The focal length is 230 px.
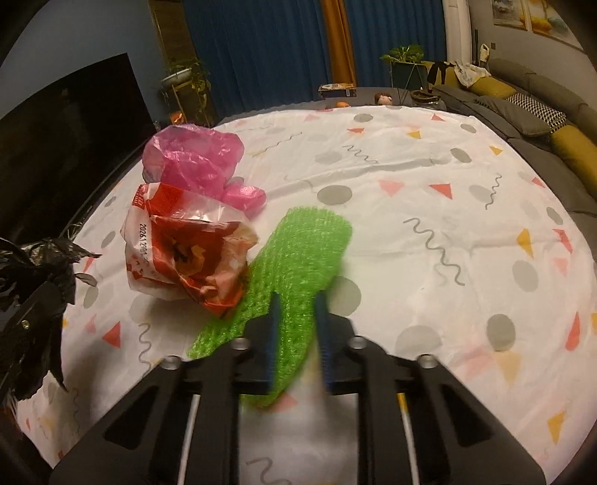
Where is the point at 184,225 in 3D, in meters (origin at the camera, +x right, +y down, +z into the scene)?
(-0.055, -0.009, 0.102)

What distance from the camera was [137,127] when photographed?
1288mm

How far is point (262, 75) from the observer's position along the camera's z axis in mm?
2378

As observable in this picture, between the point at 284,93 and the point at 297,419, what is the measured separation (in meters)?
3.21

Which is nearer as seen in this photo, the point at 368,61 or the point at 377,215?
the point at 377,215

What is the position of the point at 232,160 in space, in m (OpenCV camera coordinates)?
(-0.061, -0.080, 0.206)

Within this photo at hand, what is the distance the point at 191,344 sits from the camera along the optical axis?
0.13 m

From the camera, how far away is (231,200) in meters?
0.19

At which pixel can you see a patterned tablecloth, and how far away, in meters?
(429, 194), 0.183 meters

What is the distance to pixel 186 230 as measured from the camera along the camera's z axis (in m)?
0.10

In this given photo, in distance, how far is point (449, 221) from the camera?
0.16m

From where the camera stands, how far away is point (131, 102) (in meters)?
1.15

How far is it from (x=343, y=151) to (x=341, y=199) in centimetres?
9.2

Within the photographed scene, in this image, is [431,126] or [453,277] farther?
[431,126]

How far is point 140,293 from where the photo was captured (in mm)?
166

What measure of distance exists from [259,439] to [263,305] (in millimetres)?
76

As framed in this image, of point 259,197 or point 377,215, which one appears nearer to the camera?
point 377,215

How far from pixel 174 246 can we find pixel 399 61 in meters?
1.25
